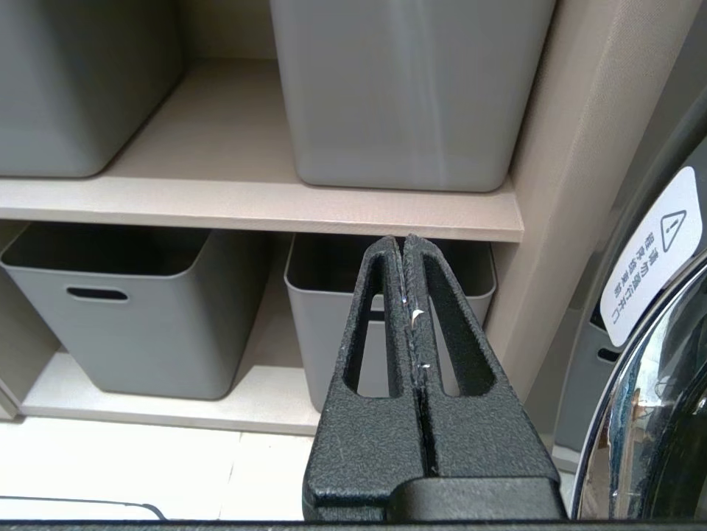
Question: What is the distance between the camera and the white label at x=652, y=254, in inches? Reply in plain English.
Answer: I'd say 9.2 in.

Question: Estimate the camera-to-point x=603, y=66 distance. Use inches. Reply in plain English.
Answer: The depth is 12.5 in.

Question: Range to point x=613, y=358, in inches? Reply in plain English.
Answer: 11.2 in or so.

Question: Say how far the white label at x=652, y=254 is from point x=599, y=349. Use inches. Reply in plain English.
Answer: It's about 3.2 in.

